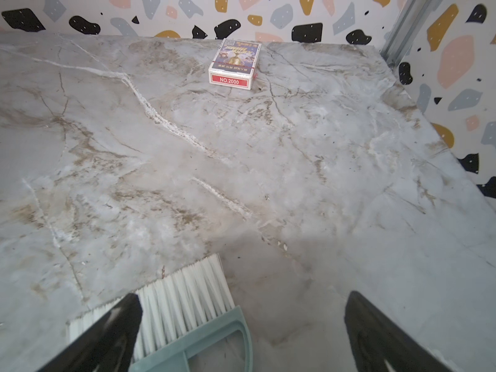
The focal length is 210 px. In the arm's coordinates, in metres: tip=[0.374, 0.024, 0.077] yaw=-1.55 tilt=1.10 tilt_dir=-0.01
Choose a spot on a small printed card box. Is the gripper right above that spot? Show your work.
Small printed card box: at (233, 63)
Where the gripper would land: (236, 319)
Gap right in the image: about -0.007 m
Gap up in the image: about 0.282 m
Image right, in the arm's axes = (cos(yaw), sin(yaw)) = (cos(-1.55), sin(-1.55)) = (0.021, -1.000)
Image up, in the arm's axes = (-sin(yaw), cos(yaw)) = (1.000, 0.021)
Move = gap right * image right + gap up * image up = -0.007 * (0.021, -1.000) + 0.282 * (1.000, 0.021) = (0.282, 0.013) m
Target = tip + move = (0.374, 0.024) + (0.282, 0.013) = (0.656, 0.037) m
Length of the move = sqrt(0.282^2 + 0.013^2) = 0.282 m
Lined up (within 0.02 m)? 0.282 >= 0.02, so no
